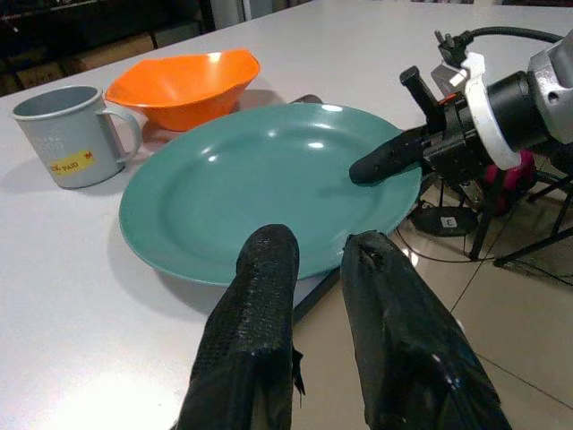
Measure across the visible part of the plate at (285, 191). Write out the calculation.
Real span ≈ 21.1 cm
Edge pixels: (120, 210), (420, 177)
Apparent span = √((420 - 120)² + (210 - 177)²) = 302 px
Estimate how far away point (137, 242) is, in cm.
23.4
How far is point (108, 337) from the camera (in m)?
0.221
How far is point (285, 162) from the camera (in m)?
0.327
